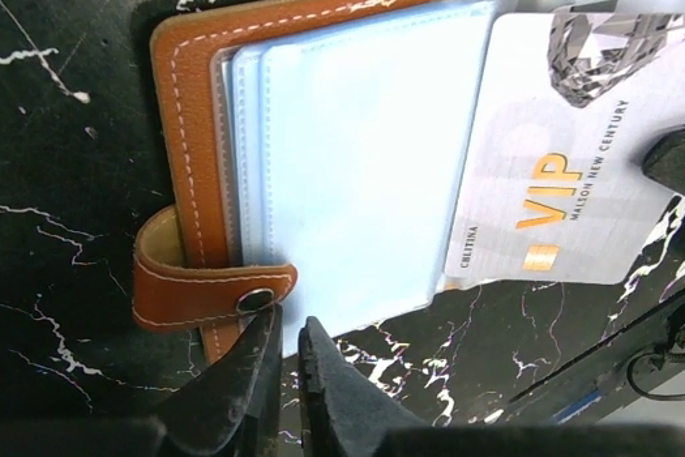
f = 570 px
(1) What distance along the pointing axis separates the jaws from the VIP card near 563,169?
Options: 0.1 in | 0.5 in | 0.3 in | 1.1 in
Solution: 1.1 in
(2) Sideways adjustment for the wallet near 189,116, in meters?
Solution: 0.018 m to the left
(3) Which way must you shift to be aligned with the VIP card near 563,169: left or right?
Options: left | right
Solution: right
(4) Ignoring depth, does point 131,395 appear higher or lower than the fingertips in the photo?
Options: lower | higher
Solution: lower
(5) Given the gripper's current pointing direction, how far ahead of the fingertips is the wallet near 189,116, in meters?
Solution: 0.006 m
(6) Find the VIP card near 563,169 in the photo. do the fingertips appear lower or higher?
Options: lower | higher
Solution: lower
